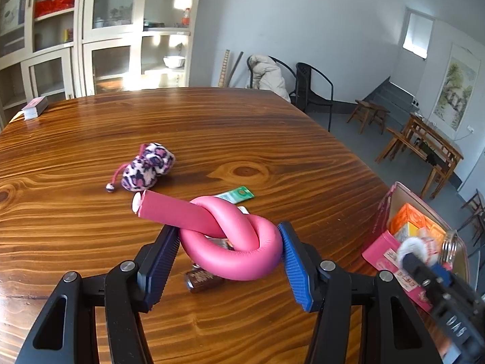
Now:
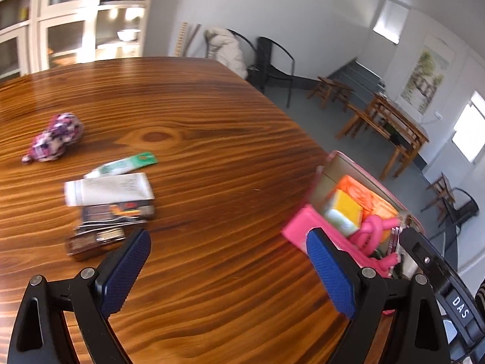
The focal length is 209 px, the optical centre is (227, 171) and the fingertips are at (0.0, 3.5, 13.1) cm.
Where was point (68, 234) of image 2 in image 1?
[182, 266]
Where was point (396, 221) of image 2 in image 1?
[445, 240]
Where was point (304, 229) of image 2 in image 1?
[382, 251]
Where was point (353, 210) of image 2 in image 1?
[413, 232]
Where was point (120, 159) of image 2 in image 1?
[220, 193]
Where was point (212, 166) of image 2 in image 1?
[301, 199]
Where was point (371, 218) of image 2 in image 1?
[427, 239]
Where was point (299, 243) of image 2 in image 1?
[376, 263]
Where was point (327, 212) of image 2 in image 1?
[396, 236]
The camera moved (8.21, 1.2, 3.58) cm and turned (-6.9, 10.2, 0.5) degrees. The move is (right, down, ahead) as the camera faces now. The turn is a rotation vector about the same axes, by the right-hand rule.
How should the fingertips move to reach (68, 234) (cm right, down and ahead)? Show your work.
Same point in image 1: (182, 266)
Lens distortion: too large to triangulate
Estimated depth: about 16.7 cm
Right of the camera: about -17.0 cm
Down from the camera: about 6.7 cm
Offset = (right, down, depth) - fingertips = (-17.0, 6.7, 16.7) - (0.0, 3.5, 13.1) = (-17.0, 3.2, 3.6) cm
Between the fingers? no
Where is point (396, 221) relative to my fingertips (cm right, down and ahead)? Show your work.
Same point in image 1: (445, 240)
Lens distortion: too large to triangulate
Estimated depth: about 20.8 cm
Right of the camera: about 23.0 cm
Down from the camera: about 6.8 cm
Offset = (right, down, depth) - fingertips = (23.0, 6.8, 20.8) - (0.0, 3.5, 13.1) = (23.0, 3.3, 7.7) cm
Between the fingers? no
